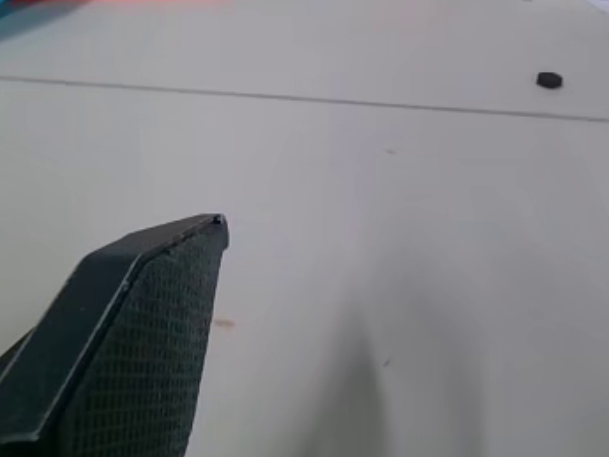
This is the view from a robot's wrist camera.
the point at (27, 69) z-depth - 26.6 cm
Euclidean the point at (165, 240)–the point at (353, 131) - 15.9 cm
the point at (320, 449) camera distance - 13.6 cm
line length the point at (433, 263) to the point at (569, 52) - 17.4 cm
